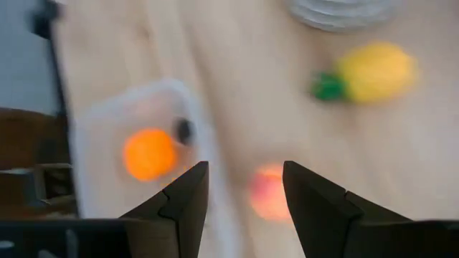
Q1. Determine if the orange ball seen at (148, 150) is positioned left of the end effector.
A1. yes

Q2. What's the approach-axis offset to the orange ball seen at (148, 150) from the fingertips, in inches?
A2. 4.4 inches

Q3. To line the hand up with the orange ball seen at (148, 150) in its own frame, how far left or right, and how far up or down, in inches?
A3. 3.5 inches to the left, 1.7 inches down

